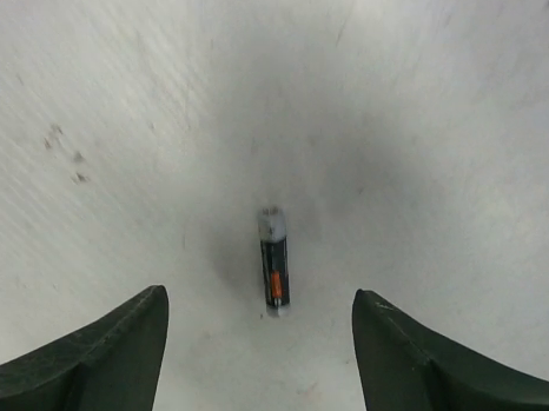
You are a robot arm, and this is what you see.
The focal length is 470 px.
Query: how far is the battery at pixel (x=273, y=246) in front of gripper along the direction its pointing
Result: 0.029 m.
